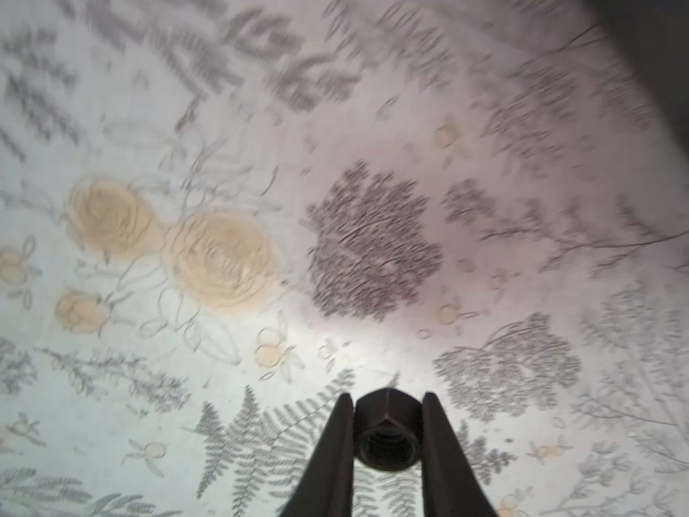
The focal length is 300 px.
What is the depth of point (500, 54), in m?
0.12
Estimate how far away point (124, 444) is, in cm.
13.5
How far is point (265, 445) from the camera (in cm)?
14.4
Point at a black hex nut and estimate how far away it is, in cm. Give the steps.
Location: (386, 408)
Endpoints: (354, 429), (421, 429)
Size in pixels = 421 - 354 = 67 px
Physical size ≈ 1.8 cm
Distance from the camera = focal length · physical size / size in pixels = 300 · 1.8 / 67 = 8.1 cm
